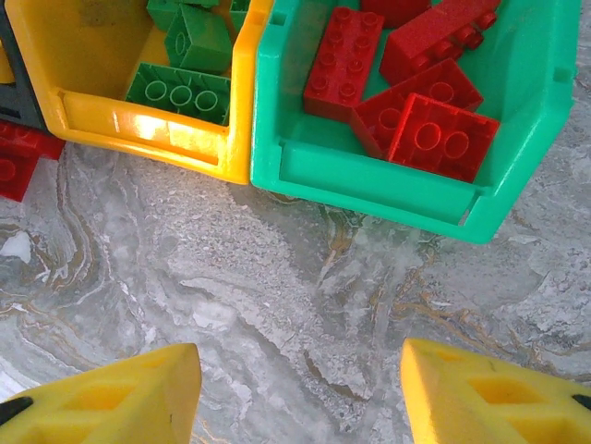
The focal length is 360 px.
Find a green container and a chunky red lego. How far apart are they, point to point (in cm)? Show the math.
Green container: at (310, 157), depth ≈ 16.9 cm
Chunky red lego: at (342, 67), depth ≈ 20.4 cm
Difference in the image plane ≈ 6.1 cm
Depth difference = 20.4 - 16.9 = 3.5 cm
Straight-line distance = √(difference in the image plane² + depth difference²) = √(6.1² + 3.5²) = 7.0 cm
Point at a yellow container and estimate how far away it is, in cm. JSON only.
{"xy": [83, 46], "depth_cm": 20.0}
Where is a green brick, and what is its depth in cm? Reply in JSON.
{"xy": [187, 92], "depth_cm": 21.1}
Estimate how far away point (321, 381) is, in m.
0.189
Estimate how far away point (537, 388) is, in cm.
6.5
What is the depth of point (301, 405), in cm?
18.7
